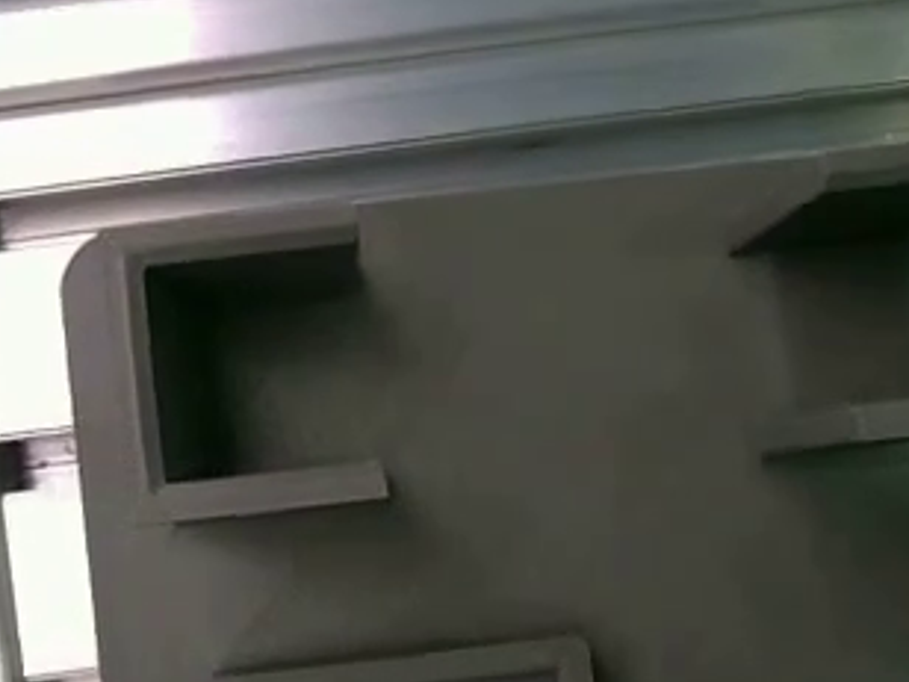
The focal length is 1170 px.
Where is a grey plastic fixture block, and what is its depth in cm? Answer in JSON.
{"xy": [222, 299], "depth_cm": 17.7}
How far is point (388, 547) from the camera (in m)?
0.187
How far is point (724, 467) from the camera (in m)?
0.188
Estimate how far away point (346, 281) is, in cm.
17.9
